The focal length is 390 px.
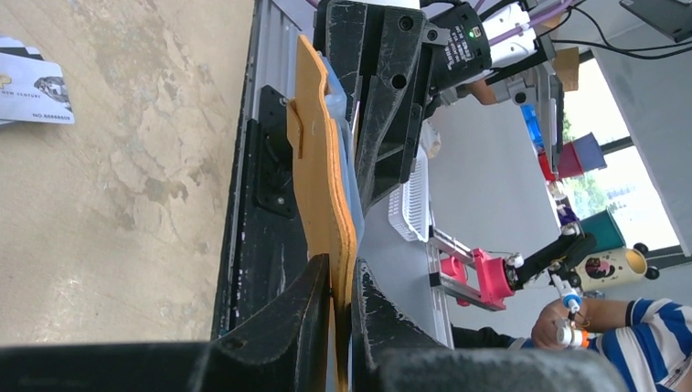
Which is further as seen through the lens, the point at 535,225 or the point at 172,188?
the point at 535,225

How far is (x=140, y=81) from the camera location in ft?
1.390

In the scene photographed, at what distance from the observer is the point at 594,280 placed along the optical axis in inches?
83.86

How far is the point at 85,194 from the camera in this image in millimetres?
342

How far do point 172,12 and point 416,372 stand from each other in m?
0.568

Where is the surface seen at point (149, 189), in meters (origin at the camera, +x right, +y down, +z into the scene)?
(-0.193, -0.006, 0.392)

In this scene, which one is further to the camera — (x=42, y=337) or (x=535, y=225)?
(x=535, y=225)

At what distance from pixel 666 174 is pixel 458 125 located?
1.335 meters

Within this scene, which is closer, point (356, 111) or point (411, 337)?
point (411, 337)

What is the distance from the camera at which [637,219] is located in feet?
7.607

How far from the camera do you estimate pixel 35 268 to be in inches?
11.67

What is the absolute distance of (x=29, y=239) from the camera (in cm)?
29.9

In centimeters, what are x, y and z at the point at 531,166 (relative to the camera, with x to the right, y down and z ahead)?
(122.6, -19.3, 253.7)

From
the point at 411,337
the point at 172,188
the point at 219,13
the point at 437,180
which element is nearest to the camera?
the point at 411,337

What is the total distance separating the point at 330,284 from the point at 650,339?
1.178 meters

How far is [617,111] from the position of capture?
2.538 meters

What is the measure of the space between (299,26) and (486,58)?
0.537 metres

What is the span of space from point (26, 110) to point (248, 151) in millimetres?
242

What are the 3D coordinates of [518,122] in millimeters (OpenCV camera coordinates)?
(1201, -507, 2674)

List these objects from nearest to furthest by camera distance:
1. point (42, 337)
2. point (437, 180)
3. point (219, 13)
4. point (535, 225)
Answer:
1. point (42, 337)
2. point (219, 13)
3. point (535, 225)
4. point (437, 180)

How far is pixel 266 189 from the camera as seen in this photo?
512 millimetres

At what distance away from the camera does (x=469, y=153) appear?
2.817m

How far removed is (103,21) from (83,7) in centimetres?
1.9
